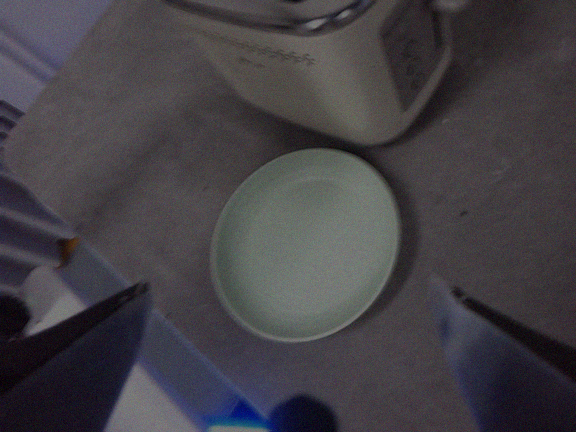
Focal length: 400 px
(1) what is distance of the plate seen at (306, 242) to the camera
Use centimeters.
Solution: 41.4
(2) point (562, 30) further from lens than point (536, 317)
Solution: yes
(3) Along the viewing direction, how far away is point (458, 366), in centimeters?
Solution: 11.4
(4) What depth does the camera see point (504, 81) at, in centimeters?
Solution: 39.8
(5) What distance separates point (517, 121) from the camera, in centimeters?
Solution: 37.7
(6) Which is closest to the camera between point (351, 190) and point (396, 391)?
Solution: point (396, 391)
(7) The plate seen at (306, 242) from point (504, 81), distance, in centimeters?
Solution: 25.0
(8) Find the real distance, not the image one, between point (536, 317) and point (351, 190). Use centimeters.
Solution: 19.2
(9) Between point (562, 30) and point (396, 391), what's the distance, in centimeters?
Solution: 37.5
